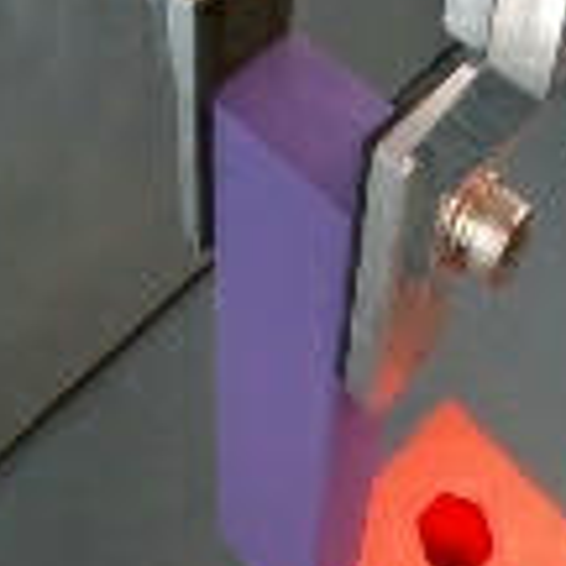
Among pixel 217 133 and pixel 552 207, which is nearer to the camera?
pixel 217 133

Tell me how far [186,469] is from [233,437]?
0.869 feet

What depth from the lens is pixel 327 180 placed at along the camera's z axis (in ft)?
0.442

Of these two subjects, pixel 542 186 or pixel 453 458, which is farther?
pixel 542 186

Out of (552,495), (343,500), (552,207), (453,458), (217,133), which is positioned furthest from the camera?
(552,207)

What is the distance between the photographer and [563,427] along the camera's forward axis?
464 mm

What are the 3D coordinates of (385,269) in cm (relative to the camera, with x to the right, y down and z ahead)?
(1.5, -0.1, 12.2)

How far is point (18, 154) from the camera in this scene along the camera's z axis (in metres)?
0.448

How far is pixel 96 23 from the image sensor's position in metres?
0.476

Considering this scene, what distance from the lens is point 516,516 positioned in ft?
1.243

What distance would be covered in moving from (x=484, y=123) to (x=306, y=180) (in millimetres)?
32

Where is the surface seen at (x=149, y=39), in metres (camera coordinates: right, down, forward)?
(-0.078, -0.105, 0.494)

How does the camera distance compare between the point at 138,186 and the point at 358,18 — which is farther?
the point at 358,18

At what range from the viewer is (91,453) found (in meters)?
0.446

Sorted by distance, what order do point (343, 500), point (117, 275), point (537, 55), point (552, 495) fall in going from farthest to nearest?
point (117, 275), point (552, 495), point (343, 500), point (537, 55)

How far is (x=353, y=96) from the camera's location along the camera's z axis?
0.146 m

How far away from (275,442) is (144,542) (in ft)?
0.879

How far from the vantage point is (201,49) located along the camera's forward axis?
5.44 inches

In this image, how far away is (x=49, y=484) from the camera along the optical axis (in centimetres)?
43.5

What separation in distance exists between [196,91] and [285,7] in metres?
0.021

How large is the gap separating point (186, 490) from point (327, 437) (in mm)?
291

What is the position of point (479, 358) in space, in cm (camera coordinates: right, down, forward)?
(11.5, 3.4, 48.6)
